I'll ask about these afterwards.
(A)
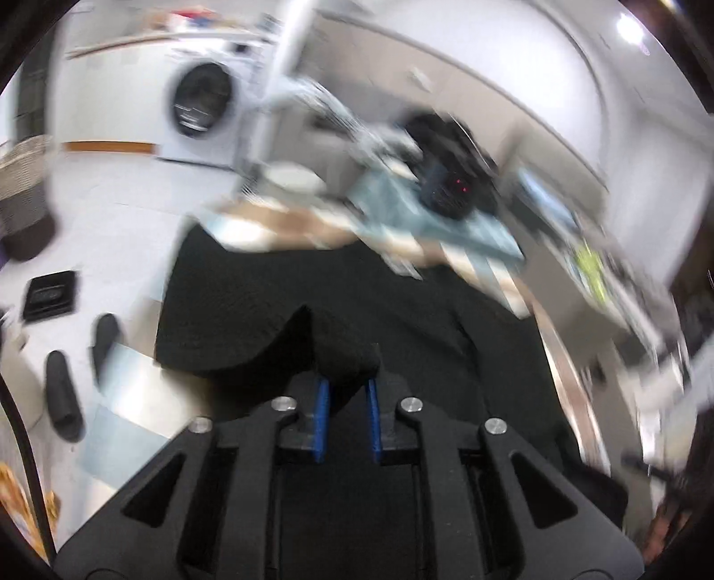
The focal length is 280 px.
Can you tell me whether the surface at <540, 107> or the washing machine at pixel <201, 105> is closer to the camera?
The washing machine at pixel <201, 105>.
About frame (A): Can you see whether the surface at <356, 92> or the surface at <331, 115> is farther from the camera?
The surface at <356, 92>.
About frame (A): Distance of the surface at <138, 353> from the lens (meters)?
0.22 m.
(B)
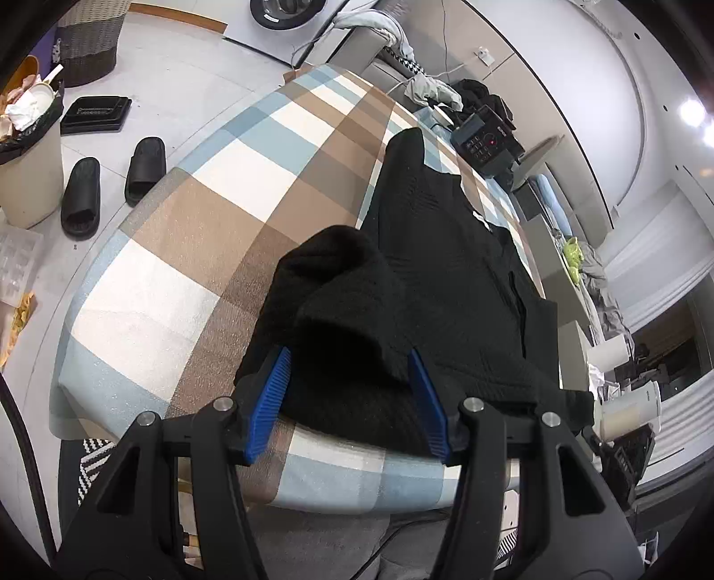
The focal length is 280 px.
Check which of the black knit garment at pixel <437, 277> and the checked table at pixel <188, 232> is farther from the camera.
The black knit garment.
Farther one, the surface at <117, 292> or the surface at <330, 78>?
The surface at <330, 78>.
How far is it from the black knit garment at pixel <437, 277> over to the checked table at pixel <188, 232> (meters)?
0.25 m.
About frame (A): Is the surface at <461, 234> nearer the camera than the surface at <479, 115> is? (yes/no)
Yes.
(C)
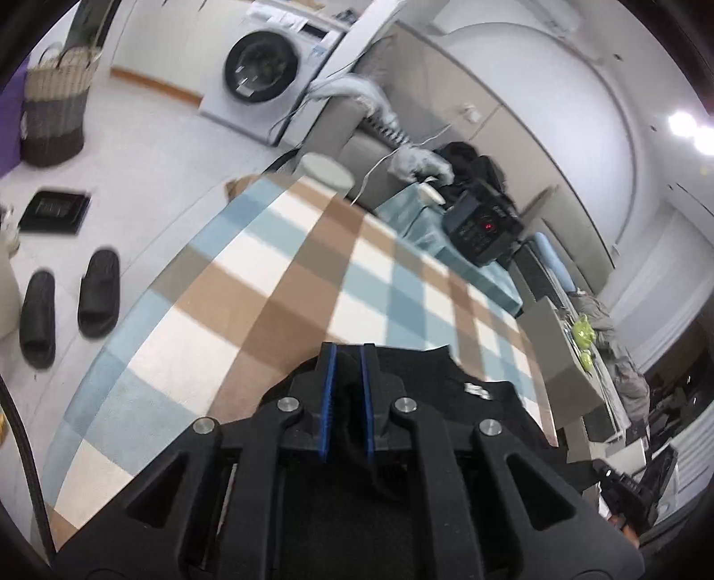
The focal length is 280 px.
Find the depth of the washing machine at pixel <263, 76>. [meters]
1.29 m.
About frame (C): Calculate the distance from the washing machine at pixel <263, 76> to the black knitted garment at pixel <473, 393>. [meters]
1.85 m.
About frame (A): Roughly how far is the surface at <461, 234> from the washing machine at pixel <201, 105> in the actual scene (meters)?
1.67 m.
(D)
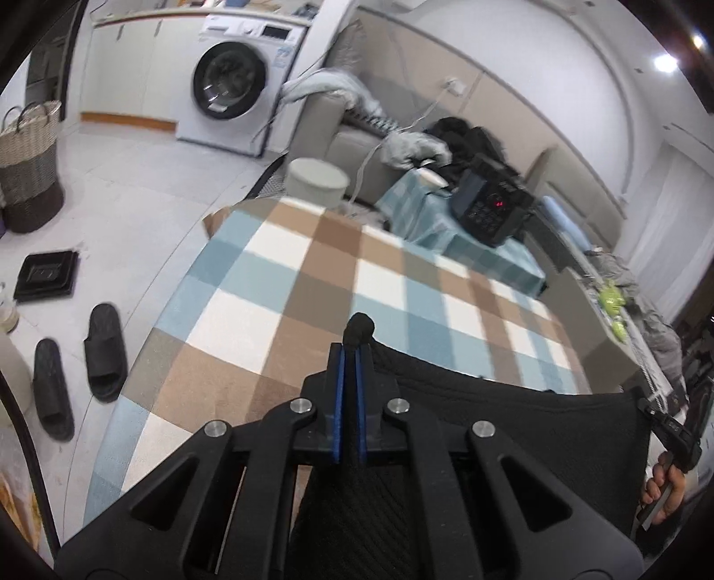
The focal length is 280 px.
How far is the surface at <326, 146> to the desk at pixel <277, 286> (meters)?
1.29 m.
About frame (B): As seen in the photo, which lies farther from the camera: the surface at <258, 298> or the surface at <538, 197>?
The surface at <538, 197>.
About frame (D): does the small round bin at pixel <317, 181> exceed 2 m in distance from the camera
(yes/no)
No.
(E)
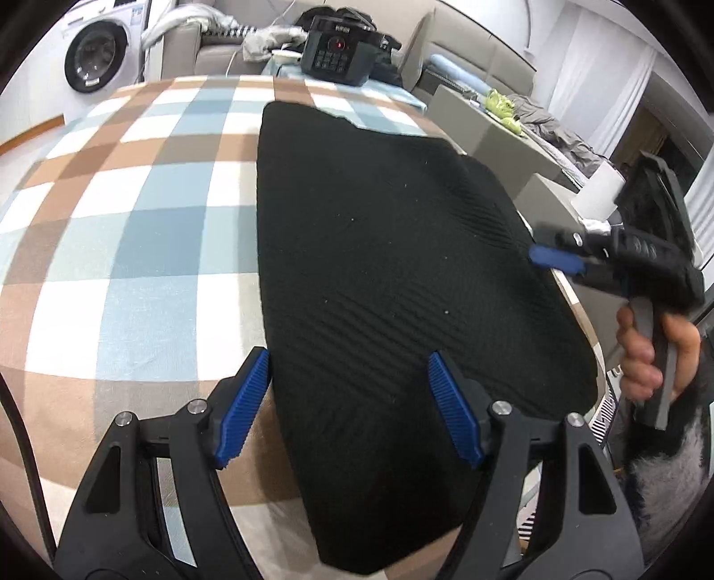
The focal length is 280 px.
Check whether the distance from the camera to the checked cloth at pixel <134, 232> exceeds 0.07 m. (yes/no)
Yes.
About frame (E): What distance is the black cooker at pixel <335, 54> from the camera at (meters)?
0.78 m.
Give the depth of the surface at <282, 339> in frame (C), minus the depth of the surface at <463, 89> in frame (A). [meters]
-1.77 m.
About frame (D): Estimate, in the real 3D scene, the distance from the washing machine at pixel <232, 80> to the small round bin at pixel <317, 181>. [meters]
0.91 m.
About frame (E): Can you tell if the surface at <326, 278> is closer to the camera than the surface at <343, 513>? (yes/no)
No.
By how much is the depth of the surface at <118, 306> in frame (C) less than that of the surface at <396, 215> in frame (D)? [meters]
0.73 m.
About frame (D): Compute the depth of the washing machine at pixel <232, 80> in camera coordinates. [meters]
1.20 m.
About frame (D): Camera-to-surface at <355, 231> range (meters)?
0.43 m.
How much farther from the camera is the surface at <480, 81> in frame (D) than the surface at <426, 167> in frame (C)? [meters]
0.35 m.
